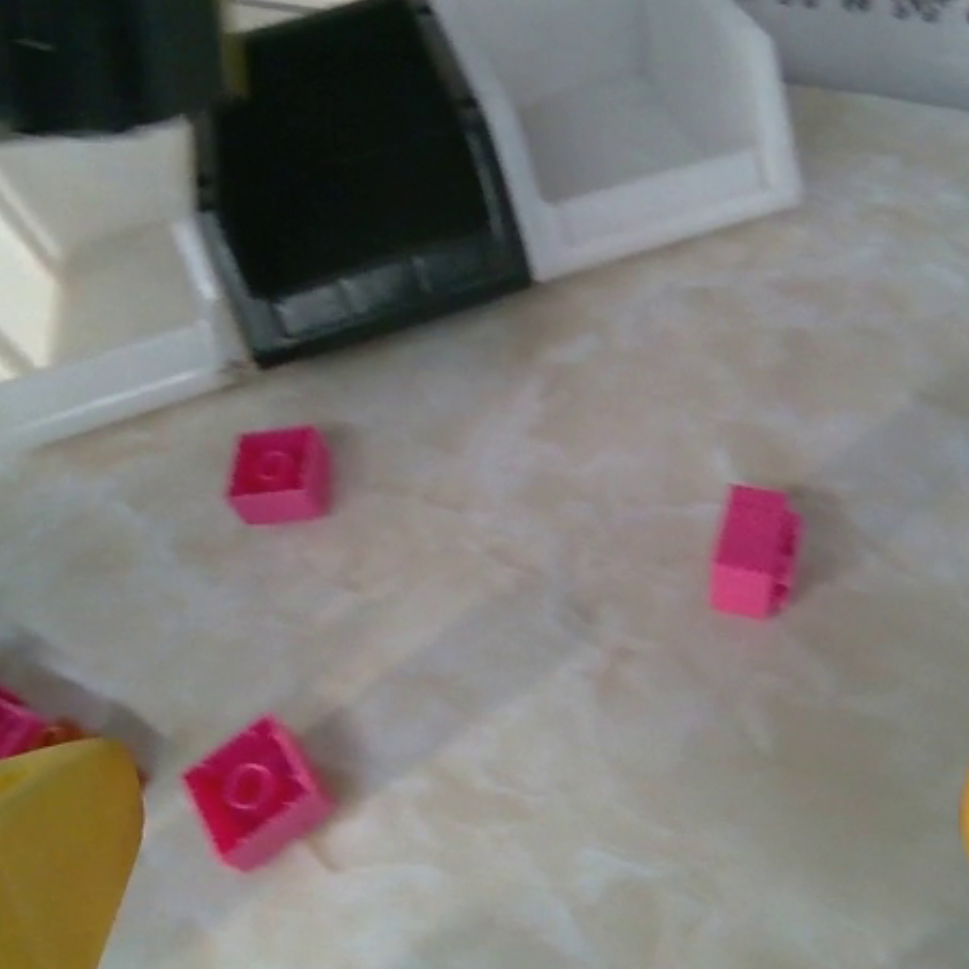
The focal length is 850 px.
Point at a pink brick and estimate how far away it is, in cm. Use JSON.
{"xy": [758, 535], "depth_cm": 26.1}
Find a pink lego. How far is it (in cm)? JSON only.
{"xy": [259, 798], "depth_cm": 24.7}
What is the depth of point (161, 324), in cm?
41.2
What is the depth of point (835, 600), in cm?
28.1
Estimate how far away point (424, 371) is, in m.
0.368
